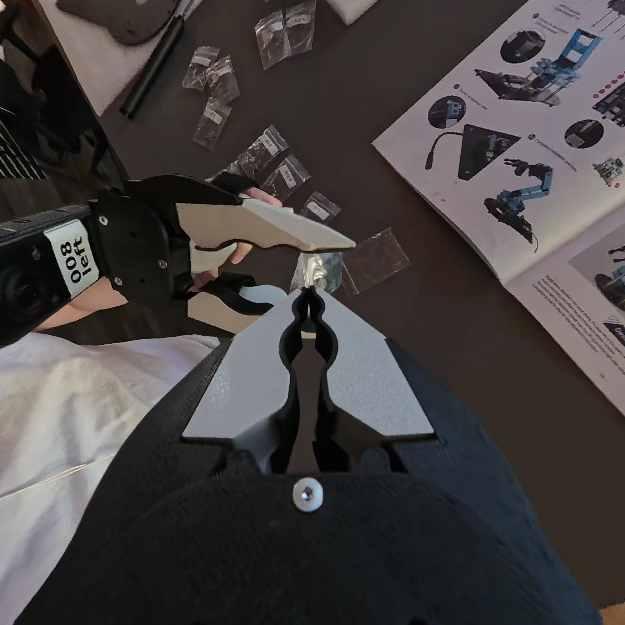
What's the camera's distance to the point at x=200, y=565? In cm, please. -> About 4.2 centimeters.
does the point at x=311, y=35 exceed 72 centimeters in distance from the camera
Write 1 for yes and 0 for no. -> 0
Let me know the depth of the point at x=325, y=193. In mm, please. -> About 308 millimeters.
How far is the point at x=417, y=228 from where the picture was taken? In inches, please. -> About 10.9 inches.
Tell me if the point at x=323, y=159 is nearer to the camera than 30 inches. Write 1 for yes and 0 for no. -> 1
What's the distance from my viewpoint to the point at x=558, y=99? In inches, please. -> About 9.2 inches.
